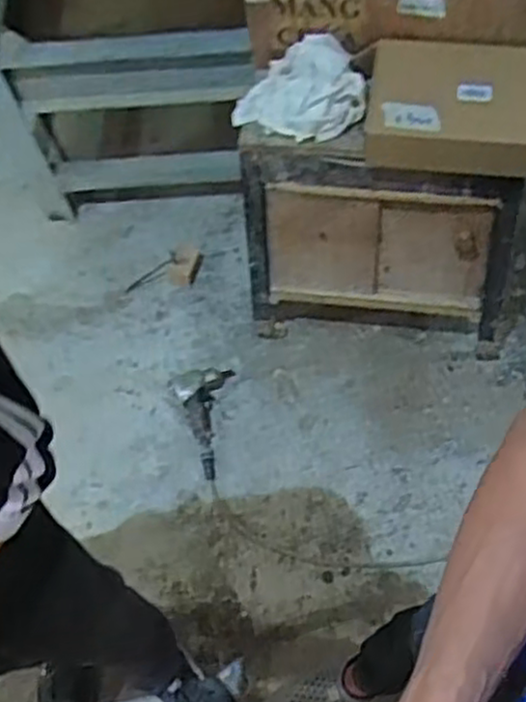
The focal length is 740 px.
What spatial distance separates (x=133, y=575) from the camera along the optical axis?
1474mm

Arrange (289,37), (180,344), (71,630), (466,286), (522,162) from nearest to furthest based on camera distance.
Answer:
(71,630) < (522,162) < (289,37) < (466,286) < (180,344)

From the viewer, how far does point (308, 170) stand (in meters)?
1.291

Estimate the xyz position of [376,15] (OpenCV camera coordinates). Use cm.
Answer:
(18.1, -51.6, 124.5)

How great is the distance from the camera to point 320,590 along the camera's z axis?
4.675 feet

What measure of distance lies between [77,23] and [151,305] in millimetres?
577

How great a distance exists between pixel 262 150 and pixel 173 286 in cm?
57.0

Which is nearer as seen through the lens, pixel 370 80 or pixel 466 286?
pixel 370 80

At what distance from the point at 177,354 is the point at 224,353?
11.2 centimetres

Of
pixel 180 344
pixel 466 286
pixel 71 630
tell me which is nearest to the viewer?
pixel 71 630

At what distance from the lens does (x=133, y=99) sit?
1.621 meters

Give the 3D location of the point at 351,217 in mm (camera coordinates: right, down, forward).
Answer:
(159, -231, 1363)

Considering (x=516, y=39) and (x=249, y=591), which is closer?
(x=516, y=39)

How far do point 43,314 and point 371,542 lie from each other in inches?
37.00

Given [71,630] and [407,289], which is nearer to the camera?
[71,630]

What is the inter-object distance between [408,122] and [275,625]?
36.58 inches

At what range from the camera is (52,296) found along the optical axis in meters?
1.845

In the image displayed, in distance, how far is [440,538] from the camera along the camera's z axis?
1.450 metres

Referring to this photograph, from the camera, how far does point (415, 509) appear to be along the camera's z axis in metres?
1.492

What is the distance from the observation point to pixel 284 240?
4.693 ft

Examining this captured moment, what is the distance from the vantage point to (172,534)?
151.4 cm

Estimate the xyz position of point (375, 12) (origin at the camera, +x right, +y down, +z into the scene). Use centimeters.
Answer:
(17.9, -52.2, 124.6)

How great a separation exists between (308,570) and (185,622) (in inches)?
10.45
